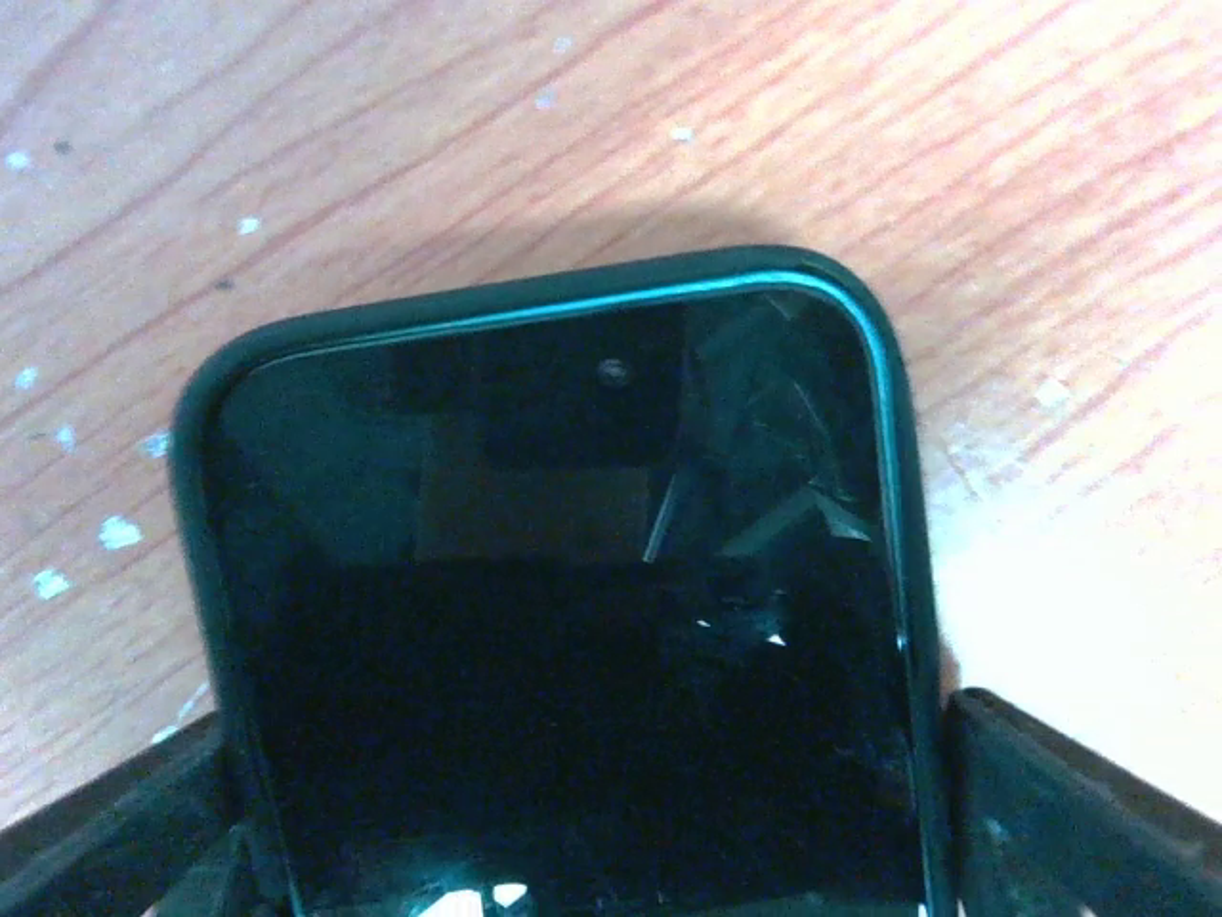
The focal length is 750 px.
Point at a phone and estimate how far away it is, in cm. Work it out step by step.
Pixel: (558, 554)
Opposite edges: (209, 652), (929, 572)
Apparent size = √((929 - 209)² + (652 - 572)²) = 724 px
True size ≈ 7.6 cm
Distance from the camera = focal length · true size / apparent size = 750 · 7.6 / 724 = 7.9 cm
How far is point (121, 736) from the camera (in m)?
0.102
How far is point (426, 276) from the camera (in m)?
0.088
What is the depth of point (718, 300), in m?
0.072
